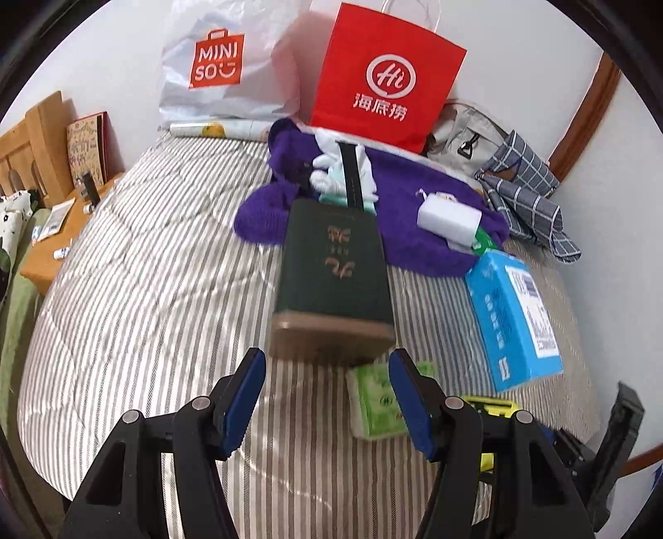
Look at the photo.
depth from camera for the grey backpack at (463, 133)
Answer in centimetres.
40.2 centimetres from the camera.

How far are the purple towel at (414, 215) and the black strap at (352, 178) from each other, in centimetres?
My estimate is 10.5 centimetres.

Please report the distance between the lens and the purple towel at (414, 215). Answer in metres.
It's 0.334 metres away.

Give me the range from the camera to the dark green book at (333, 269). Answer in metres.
0.170 metres, roughly.

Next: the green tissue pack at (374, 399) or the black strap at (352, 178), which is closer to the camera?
The closer one is the green tissue pack.

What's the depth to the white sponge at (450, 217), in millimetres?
Somewhere near 289 millimetres.

